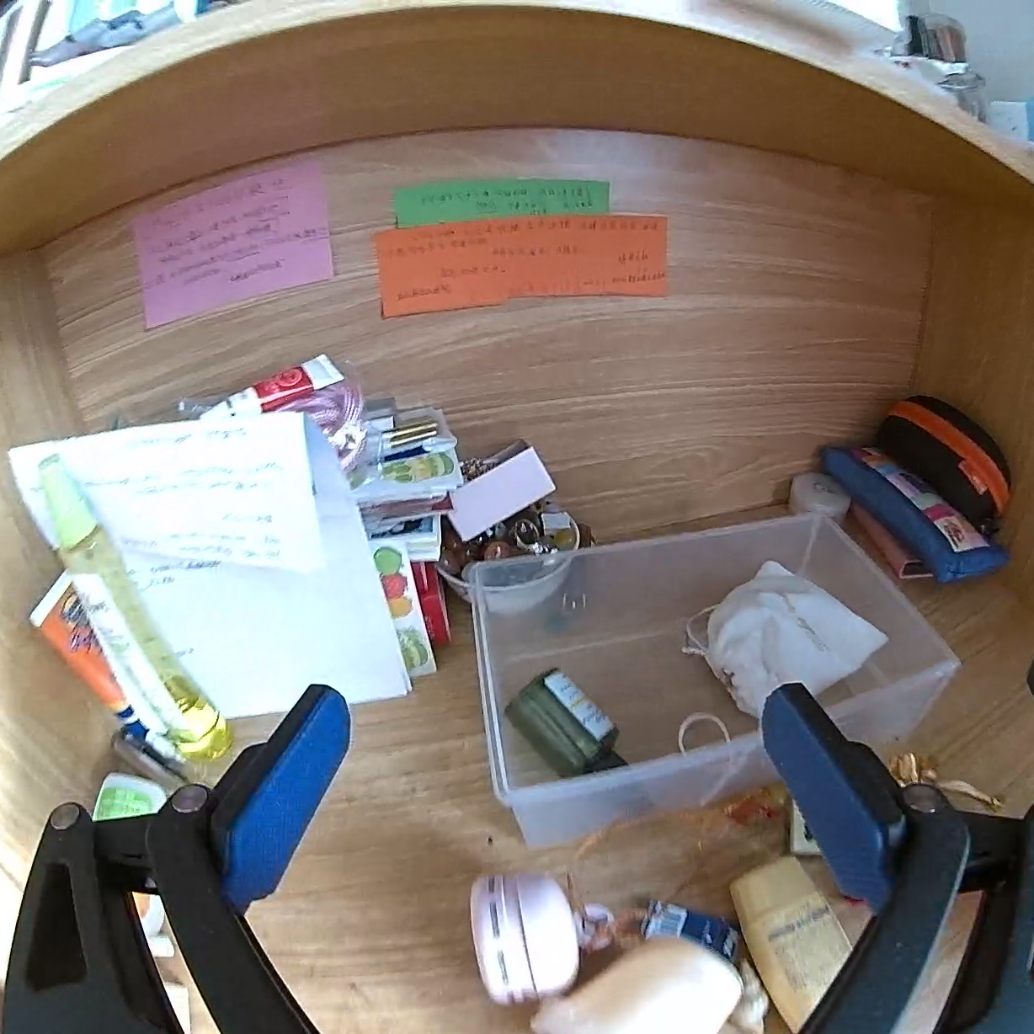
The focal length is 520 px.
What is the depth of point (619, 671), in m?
0.34
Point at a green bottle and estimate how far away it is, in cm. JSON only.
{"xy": [562, 721], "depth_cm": 25.7}
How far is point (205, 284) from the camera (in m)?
0.26
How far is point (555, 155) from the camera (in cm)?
28.0
